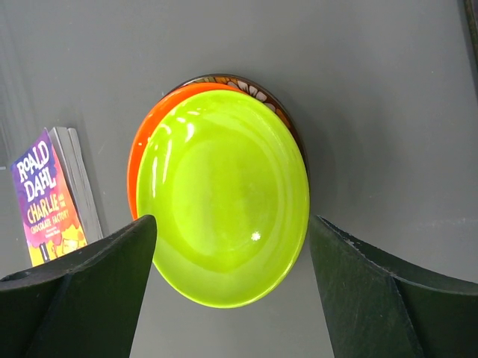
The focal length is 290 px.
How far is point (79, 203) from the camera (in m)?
0.30
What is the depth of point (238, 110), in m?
0.20
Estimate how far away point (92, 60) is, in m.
0.31
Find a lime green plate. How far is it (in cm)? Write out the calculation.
Position in the image: (222, 184)
Opposite edges: (191, 97), (256, 299)
Apparent size = sqrt((256 - 191)^2 + (299 - 97)^2) = 212 px
Physical size: about 14.6 cm
Distance from the camera = focal length * physical size / apparent size = 290 * 14.6 / 212 = 20.0 cm
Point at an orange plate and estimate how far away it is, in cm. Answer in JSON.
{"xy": [181, 93], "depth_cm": 22.1}
